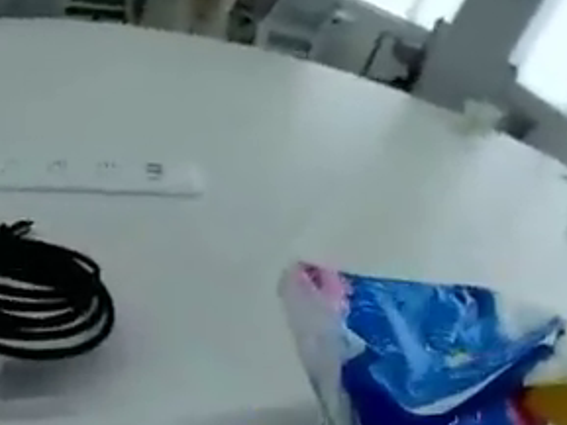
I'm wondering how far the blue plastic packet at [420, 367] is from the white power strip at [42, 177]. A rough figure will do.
30 cm
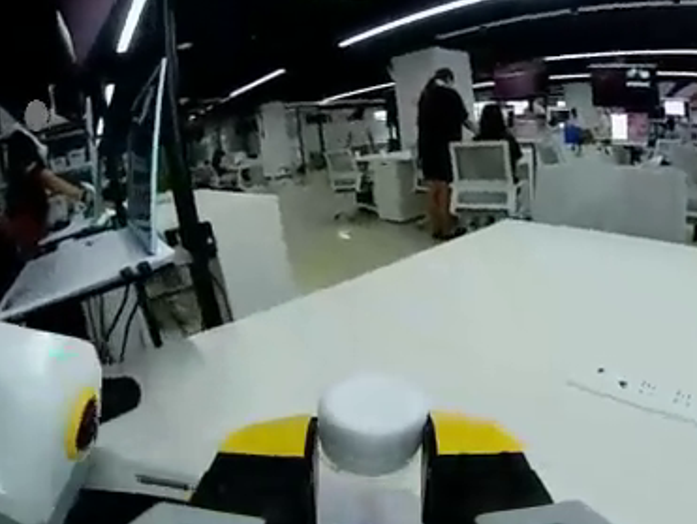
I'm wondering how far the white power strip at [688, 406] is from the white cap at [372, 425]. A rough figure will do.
38 cm
